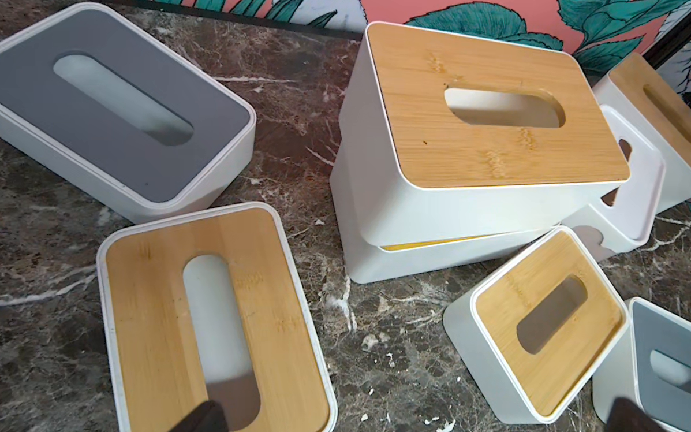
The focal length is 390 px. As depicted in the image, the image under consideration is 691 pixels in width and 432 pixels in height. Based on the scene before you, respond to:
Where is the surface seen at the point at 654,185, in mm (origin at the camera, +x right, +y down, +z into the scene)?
(401, -37, 442)

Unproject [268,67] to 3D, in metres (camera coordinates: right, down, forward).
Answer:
(-0.086, -0.166, 0.477)

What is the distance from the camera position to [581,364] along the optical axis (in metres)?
0.35

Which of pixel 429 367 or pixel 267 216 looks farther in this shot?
pixel 429 367

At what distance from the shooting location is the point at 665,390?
14.15 inches

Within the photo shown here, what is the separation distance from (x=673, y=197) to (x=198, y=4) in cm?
70.1

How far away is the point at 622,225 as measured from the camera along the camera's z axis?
399 mm

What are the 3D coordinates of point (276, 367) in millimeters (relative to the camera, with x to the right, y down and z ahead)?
(-46, 99, 291)

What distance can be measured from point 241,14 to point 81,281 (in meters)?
0.35

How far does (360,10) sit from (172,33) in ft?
0.79

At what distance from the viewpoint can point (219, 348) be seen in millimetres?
304

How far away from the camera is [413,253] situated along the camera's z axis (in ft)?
1.08

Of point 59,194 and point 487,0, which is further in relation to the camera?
point 487,0

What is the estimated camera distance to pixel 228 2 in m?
0.52

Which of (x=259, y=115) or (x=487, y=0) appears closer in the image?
(x=259, y=115)

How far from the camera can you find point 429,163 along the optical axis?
0.23 metres

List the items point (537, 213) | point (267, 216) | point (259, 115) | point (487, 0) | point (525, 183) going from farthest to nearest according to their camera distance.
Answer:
point (487, 0), point (259, 115), point (267, 216), point (537, 213), point (525, 183)

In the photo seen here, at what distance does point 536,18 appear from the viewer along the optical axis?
581 millimetres

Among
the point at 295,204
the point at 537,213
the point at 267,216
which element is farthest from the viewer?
the point at 295,204

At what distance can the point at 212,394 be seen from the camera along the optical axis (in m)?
0.29

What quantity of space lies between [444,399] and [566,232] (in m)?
0.22

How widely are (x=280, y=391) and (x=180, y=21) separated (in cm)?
39.7

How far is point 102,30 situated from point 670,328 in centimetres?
63.6
